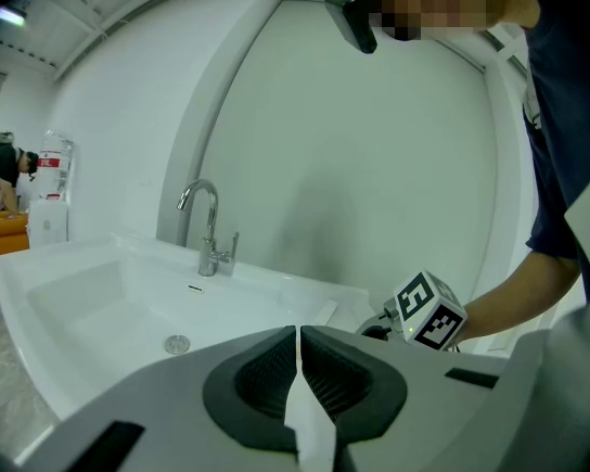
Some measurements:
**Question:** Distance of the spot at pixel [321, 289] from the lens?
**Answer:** 497 mm

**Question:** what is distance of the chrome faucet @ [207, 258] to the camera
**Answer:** 430 mm

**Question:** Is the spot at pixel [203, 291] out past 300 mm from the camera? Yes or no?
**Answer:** yes

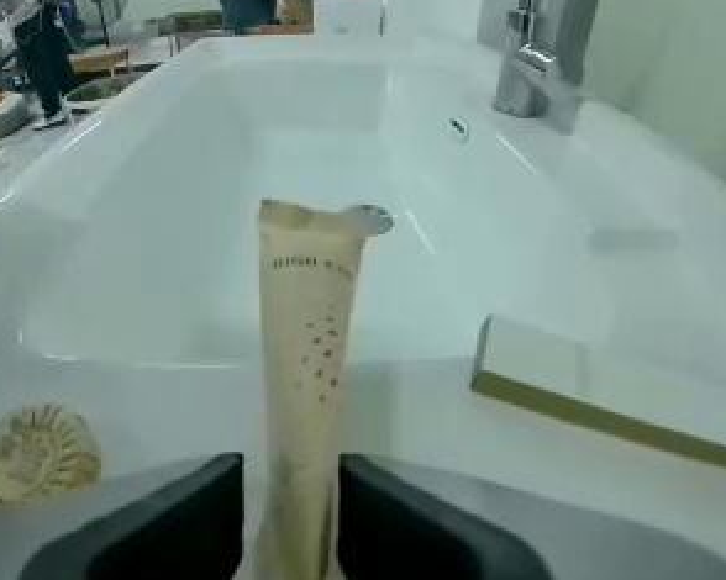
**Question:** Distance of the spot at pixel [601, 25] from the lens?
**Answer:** 438 mm

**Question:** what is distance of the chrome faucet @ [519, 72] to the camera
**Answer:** 344 mm

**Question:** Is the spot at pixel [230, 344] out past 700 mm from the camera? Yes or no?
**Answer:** no

